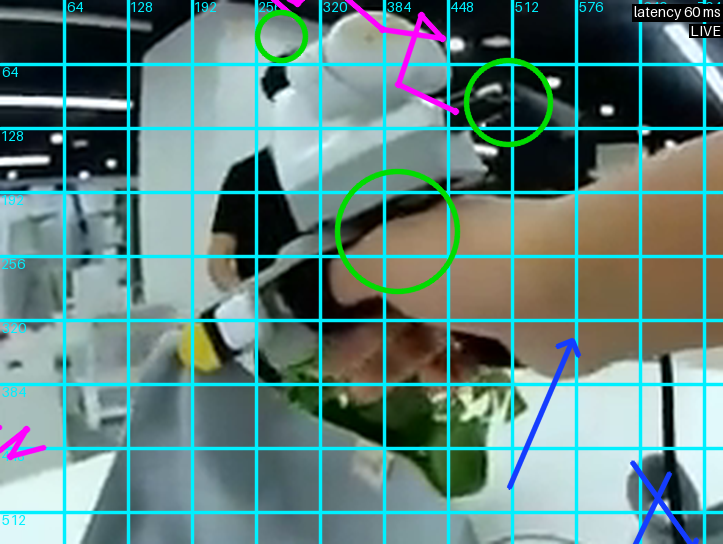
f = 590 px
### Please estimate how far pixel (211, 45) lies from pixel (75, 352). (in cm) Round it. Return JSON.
{"result_cm": 194}

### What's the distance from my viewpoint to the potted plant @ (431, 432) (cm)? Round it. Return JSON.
{"result_cm": 58}

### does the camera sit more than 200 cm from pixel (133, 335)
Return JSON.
{"result": true}

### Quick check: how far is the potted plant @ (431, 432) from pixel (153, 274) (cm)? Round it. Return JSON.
{"result_cm": 360}

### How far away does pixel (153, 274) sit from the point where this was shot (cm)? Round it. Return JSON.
{"result_cm": 385}

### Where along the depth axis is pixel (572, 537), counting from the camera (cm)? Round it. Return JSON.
{"result_cm": 64}

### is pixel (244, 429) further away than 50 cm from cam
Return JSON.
{"result": false}

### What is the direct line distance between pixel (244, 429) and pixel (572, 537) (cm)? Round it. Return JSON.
{"result_cm": 55}

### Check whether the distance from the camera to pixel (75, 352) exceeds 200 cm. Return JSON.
{"result": true}

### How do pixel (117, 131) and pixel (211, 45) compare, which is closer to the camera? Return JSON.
{"result": "pixel (211, 45)"}

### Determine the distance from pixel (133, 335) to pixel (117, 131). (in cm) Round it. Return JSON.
{"result_cm": 404}

